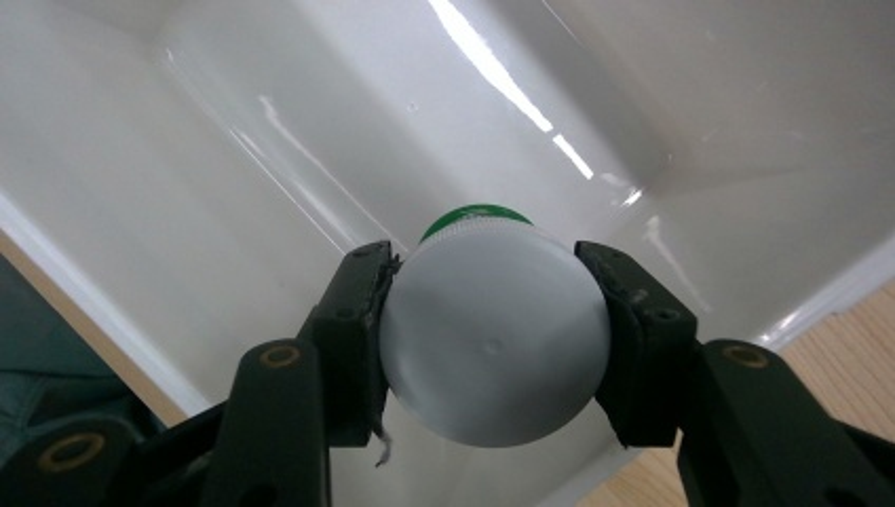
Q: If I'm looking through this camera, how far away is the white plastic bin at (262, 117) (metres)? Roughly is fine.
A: It's 0.22 metres away.
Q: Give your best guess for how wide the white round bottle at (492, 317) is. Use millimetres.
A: I'd say 41 millimetres.
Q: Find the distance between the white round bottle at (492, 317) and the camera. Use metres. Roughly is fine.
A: I'd estimate 0.08 metres.
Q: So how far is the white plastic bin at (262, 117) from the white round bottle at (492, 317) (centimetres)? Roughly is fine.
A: They're about 19 centimetres apart.
